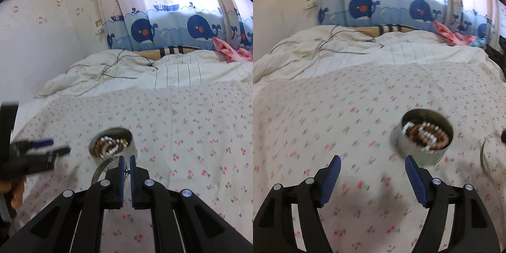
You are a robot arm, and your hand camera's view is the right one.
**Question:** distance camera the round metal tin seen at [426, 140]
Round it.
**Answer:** 7 inches.

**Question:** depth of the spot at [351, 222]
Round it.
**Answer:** 5 inches.

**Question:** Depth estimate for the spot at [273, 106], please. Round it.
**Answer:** 10 inches.

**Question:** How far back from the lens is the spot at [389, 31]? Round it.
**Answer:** 27 inches.

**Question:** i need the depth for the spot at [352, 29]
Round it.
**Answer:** 25 inches.

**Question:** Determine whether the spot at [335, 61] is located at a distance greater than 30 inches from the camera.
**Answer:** No.

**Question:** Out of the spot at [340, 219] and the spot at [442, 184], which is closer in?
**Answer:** The spot at [442, 184].

